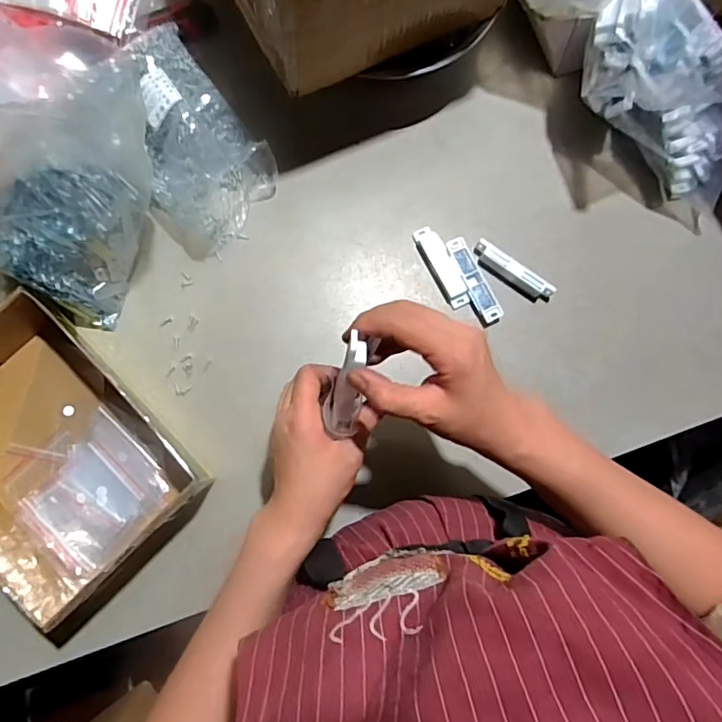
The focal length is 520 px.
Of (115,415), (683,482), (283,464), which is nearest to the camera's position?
(283,464)

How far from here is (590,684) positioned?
0.728 ft

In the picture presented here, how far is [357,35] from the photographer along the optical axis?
0.461 m

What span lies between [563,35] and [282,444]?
52.0 centimetres

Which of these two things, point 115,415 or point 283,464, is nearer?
point 283,464

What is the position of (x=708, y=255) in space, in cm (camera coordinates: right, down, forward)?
(36.6, -11.2, 59.1)

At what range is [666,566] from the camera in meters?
0.388

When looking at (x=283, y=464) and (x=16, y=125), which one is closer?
(x=283, y=464)

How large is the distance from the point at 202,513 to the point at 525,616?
35.7 centimetres

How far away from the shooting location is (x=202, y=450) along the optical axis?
0.522 metres

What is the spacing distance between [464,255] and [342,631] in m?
0.396

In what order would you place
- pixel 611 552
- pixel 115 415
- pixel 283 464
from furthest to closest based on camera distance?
pixel 115 415 > pixel 283 464 > pixel 611 552

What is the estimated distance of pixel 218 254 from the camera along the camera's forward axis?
54.7 centimetres

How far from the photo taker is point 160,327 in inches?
20.88

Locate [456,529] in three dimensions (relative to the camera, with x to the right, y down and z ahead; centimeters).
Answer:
(7.2, 12.9, 41.2)

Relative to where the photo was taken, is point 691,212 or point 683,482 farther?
point 683,482

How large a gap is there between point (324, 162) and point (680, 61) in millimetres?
346

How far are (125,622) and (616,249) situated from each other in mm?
624

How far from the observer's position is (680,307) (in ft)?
1.925

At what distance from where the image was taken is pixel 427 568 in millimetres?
316

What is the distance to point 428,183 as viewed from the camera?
0.587 meters

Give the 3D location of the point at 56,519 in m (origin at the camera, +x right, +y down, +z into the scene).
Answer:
(-0.291, 0.152, 0.479)

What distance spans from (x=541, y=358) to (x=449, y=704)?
40.5 centimetres
